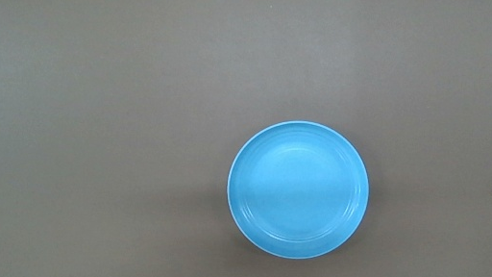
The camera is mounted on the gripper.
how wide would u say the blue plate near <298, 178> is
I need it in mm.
196 millimeters
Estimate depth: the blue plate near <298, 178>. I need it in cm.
54 centimeters
